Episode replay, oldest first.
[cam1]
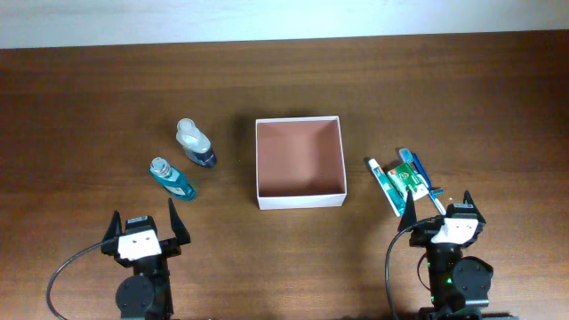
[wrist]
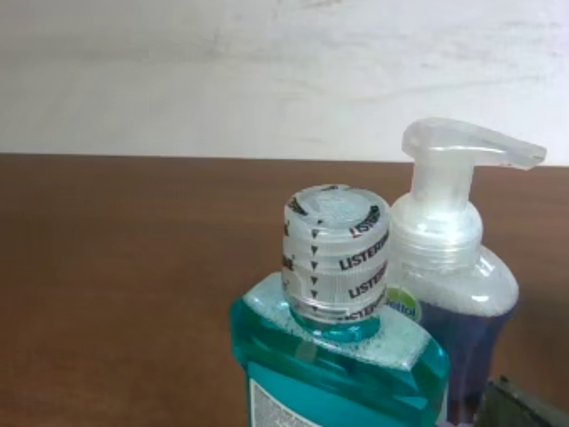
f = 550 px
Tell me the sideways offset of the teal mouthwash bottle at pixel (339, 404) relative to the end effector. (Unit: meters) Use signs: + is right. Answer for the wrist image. 0.040
